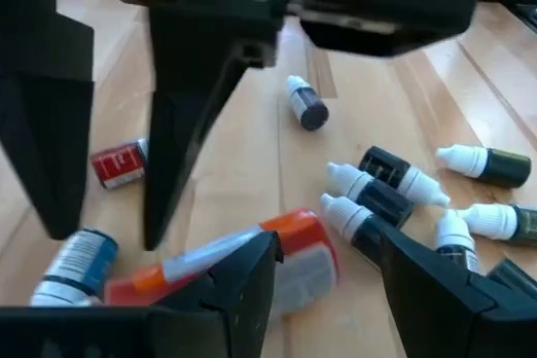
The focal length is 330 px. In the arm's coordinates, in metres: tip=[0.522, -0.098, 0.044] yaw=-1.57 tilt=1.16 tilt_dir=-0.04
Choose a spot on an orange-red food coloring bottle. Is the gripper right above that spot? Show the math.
Orange-red food coloring bottle: pixel (299, 250)
Going straight down, the gripper lands at: (323, 274)
Error right in the picture ≈ -0.010 m
Error up in the picture ≈ 0.004 m
Picture right, in the arm's axes = (cos(yaw), sin(yaw)) = (cos(-1.57), sin(-1.57)) = (0.001, -1.000)
Picture up, in the arm's axes = (-sin(yaw), cos(yaw)) = (1.000, 0.001)
Move = error right · picture right + error up · picture up = -0.010 · (0.001, -1.000) + 0.004 · (1.000, 0.001) = (0.004, 0.010) m
New position = tip + move = (0.522, -0.098) + (0.004, 0.010) = (0.526, -0.088) m
Length of the move = √(0.004² + 0.010²) = 0.011 m
Lined up (within 0.02 m)? 0.011 < 0.02, so yes
